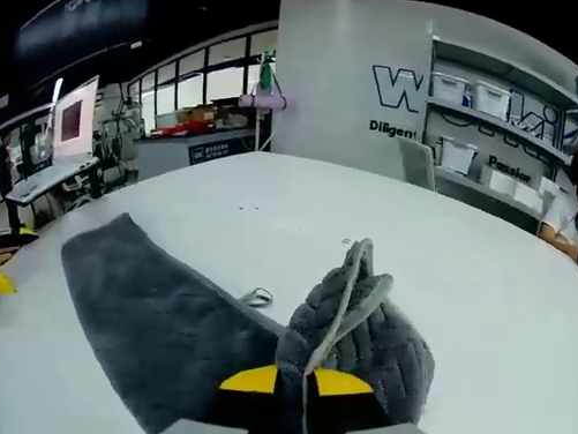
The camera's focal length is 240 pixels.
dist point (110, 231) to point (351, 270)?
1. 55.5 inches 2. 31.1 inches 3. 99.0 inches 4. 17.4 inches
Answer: 4.
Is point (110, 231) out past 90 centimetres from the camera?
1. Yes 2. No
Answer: 2.
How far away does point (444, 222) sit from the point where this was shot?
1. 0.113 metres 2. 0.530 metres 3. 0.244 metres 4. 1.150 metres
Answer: 2.
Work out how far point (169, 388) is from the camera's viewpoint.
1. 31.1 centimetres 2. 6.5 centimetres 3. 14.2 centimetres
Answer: 3.
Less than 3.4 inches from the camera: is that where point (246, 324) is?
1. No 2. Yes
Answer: 1.
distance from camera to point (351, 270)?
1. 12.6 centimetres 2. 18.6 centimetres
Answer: 1.
